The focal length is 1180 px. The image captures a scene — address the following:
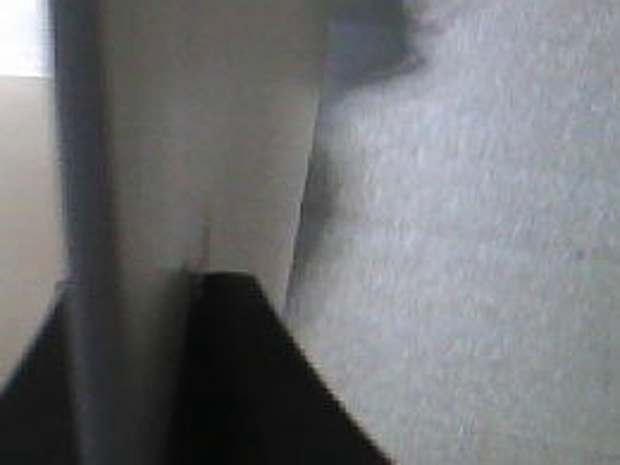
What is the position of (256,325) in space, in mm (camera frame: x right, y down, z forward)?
(-5, 8, 106)

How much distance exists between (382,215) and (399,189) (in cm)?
4.1

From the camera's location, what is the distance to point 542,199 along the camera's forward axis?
765mm

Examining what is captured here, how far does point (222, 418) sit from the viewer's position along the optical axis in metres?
0.091

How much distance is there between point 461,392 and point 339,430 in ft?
2.564

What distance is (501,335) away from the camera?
2.769ft

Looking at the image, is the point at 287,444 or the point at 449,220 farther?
the point at 449,220

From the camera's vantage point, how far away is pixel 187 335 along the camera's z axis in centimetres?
11.1

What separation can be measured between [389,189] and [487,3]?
0.455ft

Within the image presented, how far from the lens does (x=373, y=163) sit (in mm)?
801

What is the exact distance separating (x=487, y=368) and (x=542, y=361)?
3.6 centimetres

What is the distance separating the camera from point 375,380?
2.838 feet

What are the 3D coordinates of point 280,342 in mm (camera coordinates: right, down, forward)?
(-2, 9, 101)

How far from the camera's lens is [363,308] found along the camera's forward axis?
0.839m

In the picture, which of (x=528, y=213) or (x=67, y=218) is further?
(x=528, y=213)

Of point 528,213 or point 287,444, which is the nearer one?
point 287,444

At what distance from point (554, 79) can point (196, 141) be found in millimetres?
637

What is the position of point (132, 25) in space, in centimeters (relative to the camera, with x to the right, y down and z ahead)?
(-1.3, -1.5, 8.3)

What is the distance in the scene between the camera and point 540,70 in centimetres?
73.7

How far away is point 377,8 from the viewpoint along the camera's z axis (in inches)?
29.70

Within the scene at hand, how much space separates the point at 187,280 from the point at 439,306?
65.2 centimetres
